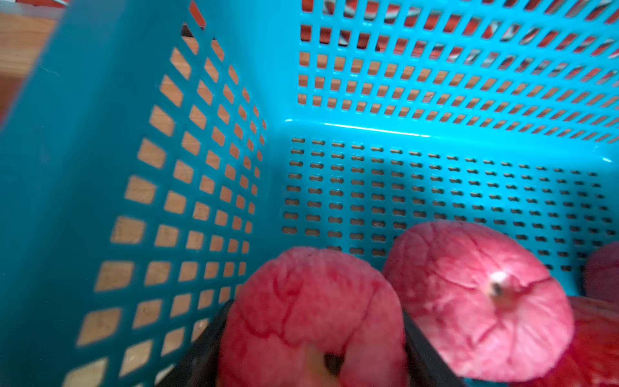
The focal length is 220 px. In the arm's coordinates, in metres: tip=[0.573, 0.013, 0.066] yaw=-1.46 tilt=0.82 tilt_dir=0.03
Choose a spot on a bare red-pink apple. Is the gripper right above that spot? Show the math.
Bare red-pink apple: pixel (311, 294)
Going straight down, the gripper lands at: (313, 309)
Error right in the image ≈ -0.003 m
Error up in the image ≈ 0.007 m
Image right, in the arm's axes = (cos(yaw), sin(yaw)) = (cos(-1.46), sin(-1.46)) = (0.111, -0.994)
Image up, in the arm's axes = (-sin(yaw), cos(yaw)) = (0.994, 0.111)
Move = error right * image right + error up * image up = -0.003 * (0.111, -0.994) + 0.007 * (0.994, 0.111) = (0.007, 0.004) m
New position = tip + move = (0.573, 0.013) + (0.007, 0.004) = (0.580, 0.017) m
Length of the move = sqrt(0.007^2 + 0.004^2) = 0.008 m
Lined up (within 0.02 m)? 0.008 < 0.02, so yes
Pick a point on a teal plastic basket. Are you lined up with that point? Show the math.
Teal plastic basket: pixel (100, 134)
Going straight down, the gripper lands at: (313, 309)
Error right in the image ≈ -0.063 m
Error up in the image ≈ 0.047 m
Image right, in the arm's axes = (cos(yaw), sin(yaw)) = (cos(-1.46), sin(-1.46)) = (0.111, -0.994)
Image up, in the arm's axes = (-sin(yaw), cos(yaw)) = (0.994, 0.111)
Move = error right * image right + error up * image up = -0.063 * (0.111, -0.994) + 0.047 * (0.994, 0.111) = (0.040, 0.068) m
New position = tip + move = (0.573, 0.013) + (0.040, 0.068) = (0.613, 0.081) m
Length of the move = sqrt(0.040^2 + 0.068^2) = 0.079 m
Lined up (within 0.02 m)? 0.079 >= 0.02, so no
